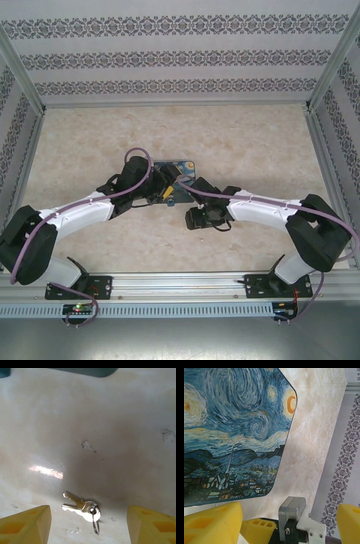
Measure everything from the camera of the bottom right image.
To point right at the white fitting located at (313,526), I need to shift 2.5 cm right and 5.9 cm down.
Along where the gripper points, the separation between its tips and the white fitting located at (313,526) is 3.4 cm.
